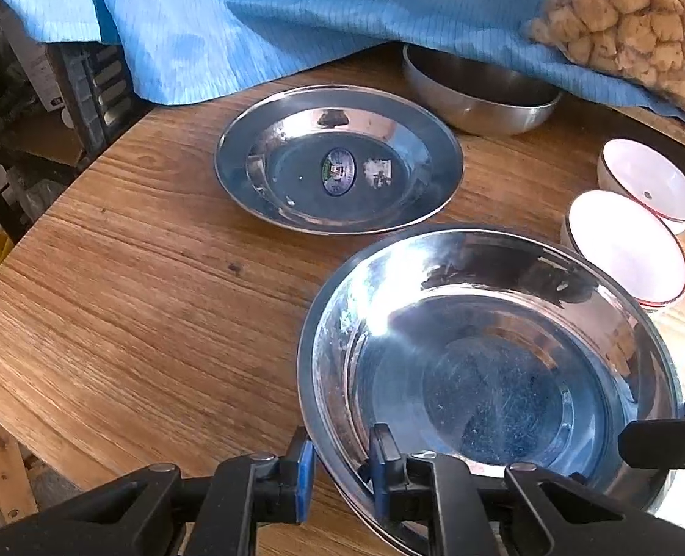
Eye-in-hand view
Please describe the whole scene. Several shiny metal dishes and white bowls with red rims sit on a wooden surface, with a blue cloth or sheet along the back. Black gripper jaws are at the rim of the nearest metal dish. Something tan and lumpy is at the top right, and there is dark clutter off to the left.
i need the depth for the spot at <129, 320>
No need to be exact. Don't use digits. Twenty-two centimetres.
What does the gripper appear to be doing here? Gripping a large metal dish's rim
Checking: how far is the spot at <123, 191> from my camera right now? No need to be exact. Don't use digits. Twenty-eight centimetres.
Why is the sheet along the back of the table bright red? It isn't red; it's blue.
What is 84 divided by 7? 12
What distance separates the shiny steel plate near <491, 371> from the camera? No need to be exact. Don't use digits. Twenty centimetres.
